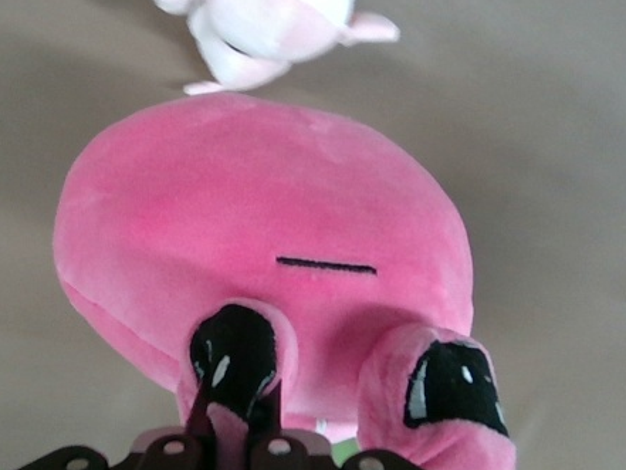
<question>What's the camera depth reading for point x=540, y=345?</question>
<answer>29.6 inches</answer>
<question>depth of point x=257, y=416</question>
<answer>5.3 inches</answer>
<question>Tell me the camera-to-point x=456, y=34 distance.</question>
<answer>21.4 inches</answer>
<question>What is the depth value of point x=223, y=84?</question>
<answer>18.4 inches</answer>
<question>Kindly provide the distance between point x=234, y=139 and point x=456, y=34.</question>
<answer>16.3 inches</answer>
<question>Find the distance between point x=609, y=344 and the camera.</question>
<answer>30.9 inches</answer>
